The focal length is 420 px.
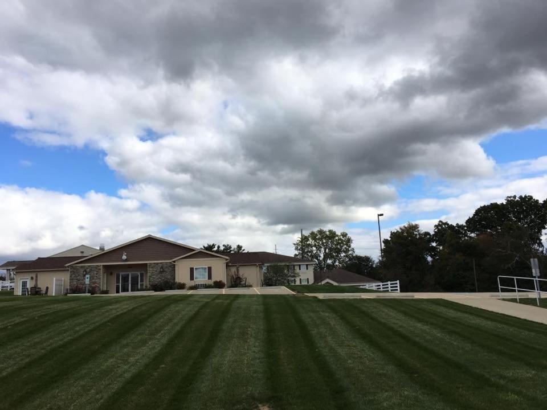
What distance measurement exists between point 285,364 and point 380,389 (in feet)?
7.32

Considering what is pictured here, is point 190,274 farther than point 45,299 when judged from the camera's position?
Yes

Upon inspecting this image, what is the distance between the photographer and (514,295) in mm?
22578

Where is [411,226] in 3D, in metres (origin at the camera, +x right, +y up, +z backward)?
(21.23, -3.38, -64.38)

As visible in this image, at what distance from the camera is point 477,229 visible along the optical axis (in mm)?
67188

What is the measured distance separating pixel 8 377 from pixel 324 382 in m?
5.90

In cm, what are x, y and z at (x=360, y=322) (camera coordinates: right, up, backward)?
(275, -372, -1320)

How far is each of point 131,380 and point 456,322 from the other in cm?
1014

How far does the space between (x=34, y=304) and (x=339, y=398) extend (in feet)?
44.4

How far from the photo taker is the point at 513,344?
34.2 feet

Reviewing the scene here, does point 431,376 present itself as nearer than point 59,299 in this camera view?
Yes

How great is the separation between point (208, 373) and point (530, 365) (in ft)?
21.6

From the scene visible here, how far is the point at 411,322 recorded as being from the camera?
43.4 ft

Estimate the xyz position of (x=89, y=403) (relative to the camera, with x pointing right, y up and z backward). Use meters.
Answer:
(-2.97, -3.21, -6.75)

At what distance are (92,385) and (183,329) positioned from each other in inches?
173

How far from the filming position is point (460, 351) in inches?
382

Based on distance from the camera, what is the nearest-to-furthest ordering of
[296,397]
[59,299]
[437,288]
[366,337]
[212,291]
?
1. [296,397]
2. [366,337]
3. [59,299]
4. [212,291]
5. [437,288]

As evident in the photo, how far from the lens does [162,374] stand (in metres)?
8.07

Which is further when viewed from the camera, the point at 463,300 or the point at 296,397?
the point at 463,300

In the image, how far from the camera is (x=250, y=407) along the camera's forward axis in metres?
6.50

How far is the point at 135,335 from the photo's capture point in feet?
36.3

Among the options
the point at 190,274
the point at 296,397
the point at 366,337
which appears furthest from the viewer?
the point at 190,274

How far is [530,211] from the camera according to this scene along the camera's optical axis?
63.7 metres
